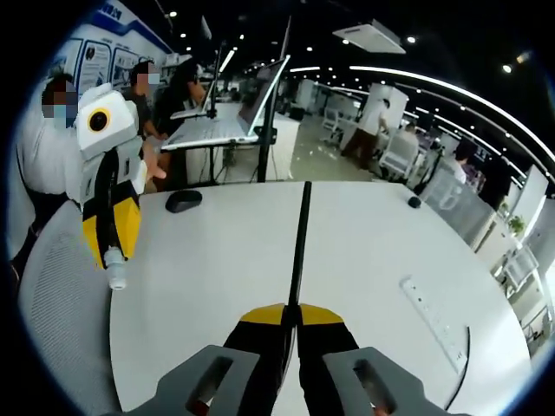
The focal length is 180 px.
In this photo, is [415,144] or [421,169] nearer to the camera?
[415,144]

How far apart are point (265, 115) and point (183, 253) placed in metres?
0.484

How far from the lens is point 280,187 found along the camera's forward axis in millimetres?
568

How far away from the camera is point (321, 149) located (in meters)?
3.664

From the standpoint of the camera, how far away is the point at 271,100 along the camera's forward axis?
0.495 m

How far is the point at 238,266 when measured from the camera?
1.044 feet

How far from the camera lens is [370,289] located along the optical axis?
1.053ft

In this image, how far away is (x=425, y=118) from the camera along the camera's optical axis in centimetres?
261.5

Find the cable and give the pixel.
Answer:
(299,235)

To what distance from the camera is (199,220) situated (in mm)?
389

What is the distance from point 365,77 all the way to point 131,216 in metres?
5.619

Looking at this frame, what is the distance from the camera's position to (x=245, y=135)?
456mm

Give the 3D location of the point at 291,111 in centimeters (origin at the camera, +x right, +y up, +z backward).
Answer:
(18.6, 291.3, -452.8)

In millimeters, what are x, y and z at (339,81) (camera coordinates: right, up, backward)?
(1508, 3755, -3941)

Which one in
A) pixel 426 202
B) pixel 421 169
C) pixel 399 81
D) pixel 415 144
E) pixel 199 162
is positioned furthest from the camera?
pixel 399 81

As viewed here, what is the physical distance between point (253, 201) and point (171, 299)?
320 mm

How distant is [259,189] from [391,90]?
4723 mm

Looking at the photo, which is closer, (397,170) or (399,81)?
(397,170)
